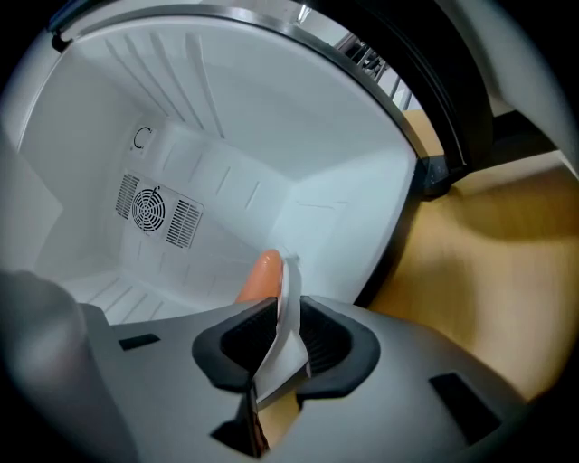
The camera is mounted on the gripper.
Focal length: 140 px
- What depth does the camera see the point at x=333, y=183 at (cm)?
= 14.5
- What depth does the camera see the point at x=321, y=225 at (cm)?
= 13.6
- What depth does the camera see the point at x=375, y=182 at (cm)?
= 9.1
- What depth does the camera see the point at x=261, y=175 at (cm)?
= 24.7
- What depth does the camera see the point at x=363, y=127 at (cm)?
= 7.6
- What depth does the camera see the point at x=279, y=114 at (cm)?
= 10.1
